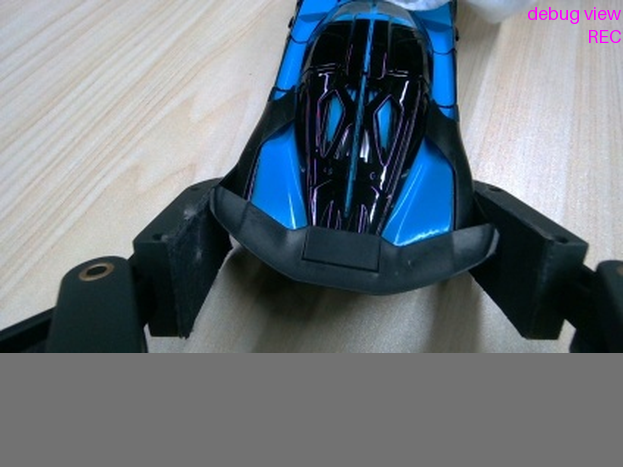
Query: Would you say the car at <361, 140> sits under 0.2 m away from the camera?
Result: yes
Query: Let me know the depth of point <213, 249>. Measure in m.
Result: about 0.081 m
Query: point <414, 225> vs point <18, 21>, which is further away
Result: point <18, 21>
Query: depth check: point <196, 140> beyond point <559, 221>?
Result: yes
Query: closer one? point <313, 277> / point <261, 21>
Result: point <313, 277>
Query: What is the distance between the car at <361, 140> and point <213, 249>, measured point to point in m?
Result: about 0.047 m
